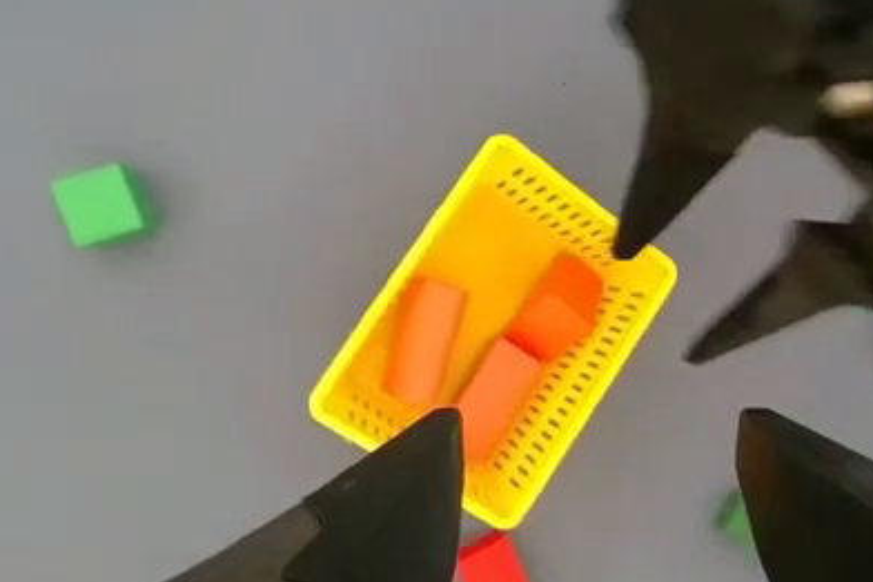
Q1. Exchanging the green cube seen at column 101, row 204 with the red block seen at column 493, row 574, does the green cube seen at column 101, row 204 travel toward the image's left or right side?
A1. right

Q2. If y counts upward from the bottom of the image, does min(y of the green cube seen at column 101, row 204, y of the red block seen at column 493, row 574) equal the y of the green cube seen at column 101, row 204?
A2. no

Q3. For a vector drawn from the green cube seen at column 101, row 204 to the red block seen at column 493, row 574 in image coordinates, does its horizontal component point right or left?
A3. right

